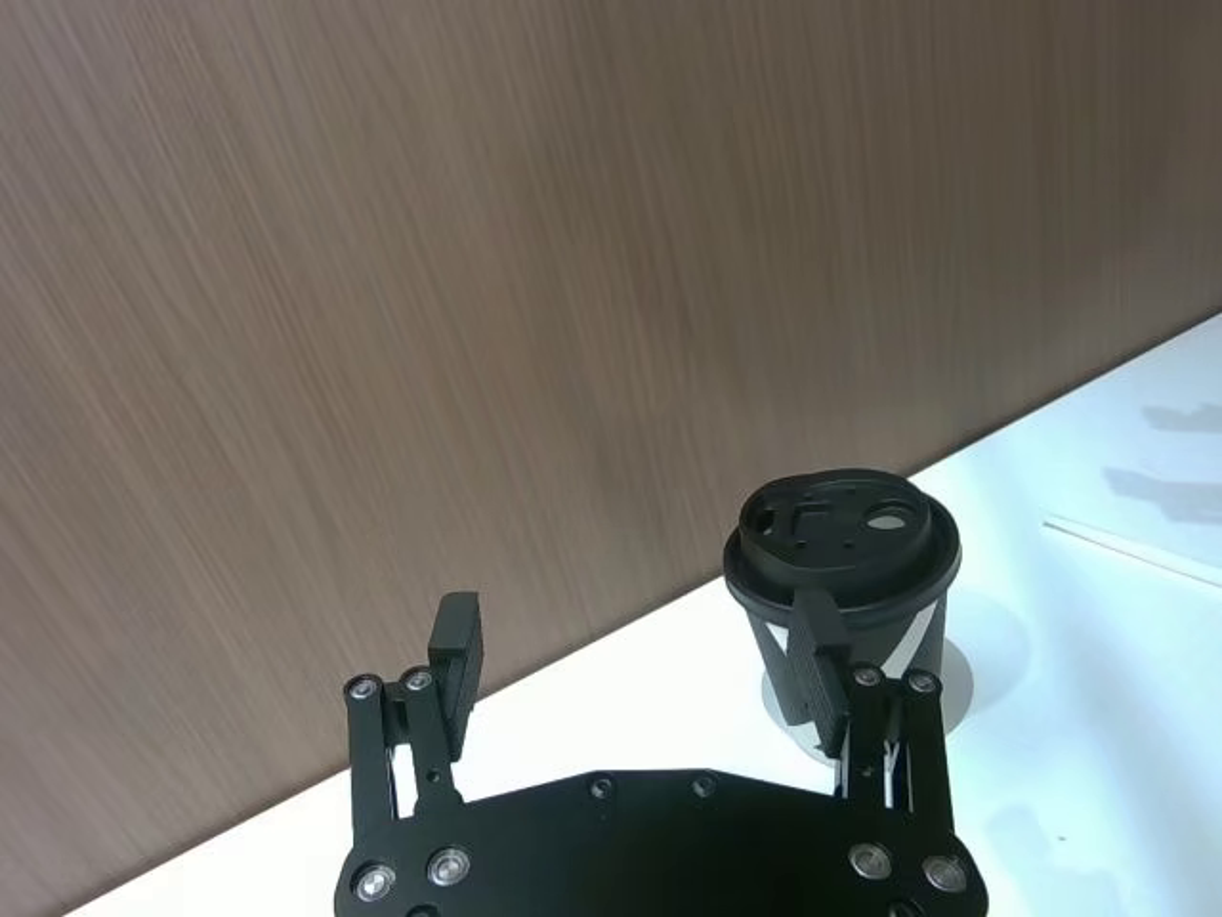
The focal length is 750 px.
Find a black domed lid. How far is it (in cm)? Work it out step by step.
Position in the image: (854, 533)
Endpoints: (726, 548), (958, 544)
Span in the image = sqrt((958 - 726)**2 + (548 - 544)**2) = 232 px
True span ~ 8.5 cm
Distance = focal length * true span / span in the image = 750 * 8.5 / 232 = 27.5 cm
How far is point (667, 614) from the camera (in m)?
0.441
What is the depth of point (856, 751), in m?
0.139
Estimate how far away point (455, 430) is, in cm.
36.9
